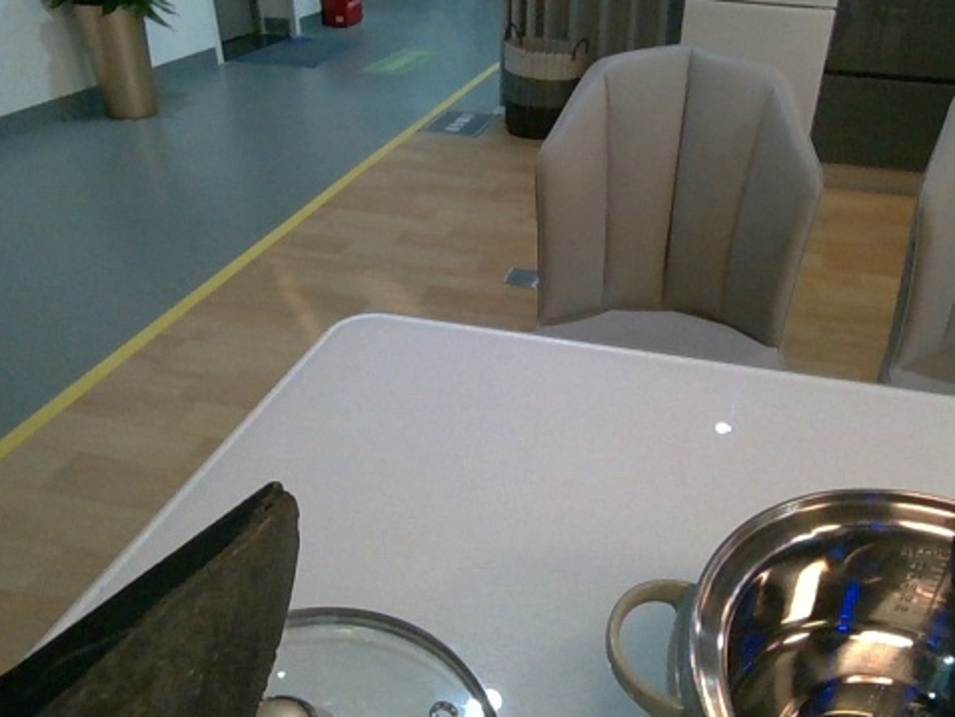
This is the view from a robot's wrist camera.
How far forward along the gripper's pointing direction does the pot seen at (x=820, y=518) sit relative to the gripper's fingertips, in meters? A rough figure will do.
0.24 m or so.
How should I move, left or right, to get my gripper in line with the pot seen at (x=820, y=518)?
Right, I think.
